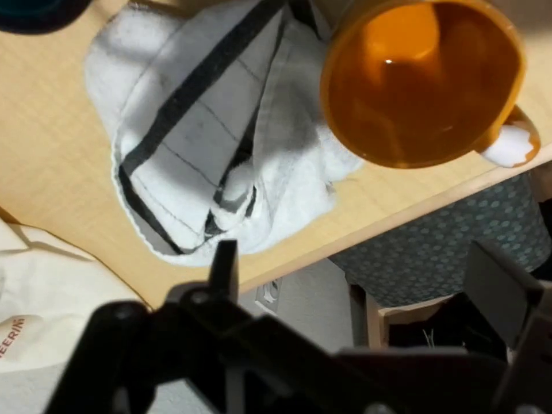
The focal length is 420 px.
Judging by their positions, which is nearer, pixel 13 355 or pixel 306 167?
pixel 306 167

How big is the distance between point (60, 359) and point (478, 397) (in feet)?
1.788

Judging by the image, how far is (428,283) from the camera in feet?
2.987

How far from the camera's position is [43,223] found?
17.31 inches

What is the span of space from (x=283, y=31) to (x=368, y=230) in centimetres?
20.9

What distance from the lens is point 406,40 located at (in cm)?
25.3

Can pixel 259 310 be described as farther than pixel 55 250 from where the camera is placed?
Yes

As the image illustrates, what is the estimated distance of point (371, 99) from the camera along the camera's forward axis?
0.791 feet

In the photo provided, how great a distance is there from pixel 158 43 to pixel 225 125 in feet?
0.188

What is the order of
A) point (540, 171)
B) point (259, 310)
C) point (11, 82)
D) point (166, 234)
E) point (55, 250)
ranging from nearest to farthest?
1. point (166, 234)
2. point (11, 82)
3. point (55, 250)
4. point (259, 310)
5. point (540, 171)

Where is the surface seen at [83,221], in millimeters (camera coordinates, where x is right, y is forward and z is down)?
(-196, 428, 14)

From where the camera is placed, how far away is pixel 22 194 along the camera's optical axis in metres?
0.413

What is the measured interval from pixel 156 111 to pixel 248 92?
0.054m

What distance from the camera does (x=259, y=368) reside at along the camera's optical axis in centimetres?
8.5

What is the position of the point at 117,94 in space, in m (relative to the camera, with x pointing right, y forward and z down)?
(-0.095, 0.253, -0.068)

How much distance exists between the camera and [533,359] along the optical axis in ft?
0.276

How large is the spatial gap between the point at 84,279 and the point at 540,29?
0.473 metres

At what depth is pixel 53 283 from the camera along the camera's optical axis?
1.537 feet

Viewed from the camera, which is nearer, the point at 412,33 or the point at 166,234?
the point at 412,33

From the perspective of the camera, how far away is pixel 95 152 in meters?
0.362

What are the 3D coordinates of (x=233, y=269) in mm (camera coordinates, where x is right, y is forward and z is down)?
(-14, 135, 20)

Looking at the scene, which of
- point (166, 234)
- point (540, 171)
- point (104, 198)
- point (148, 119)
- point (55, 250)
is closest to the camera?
point (148, 119)

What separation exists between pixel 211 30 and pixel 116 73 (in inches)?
2.62
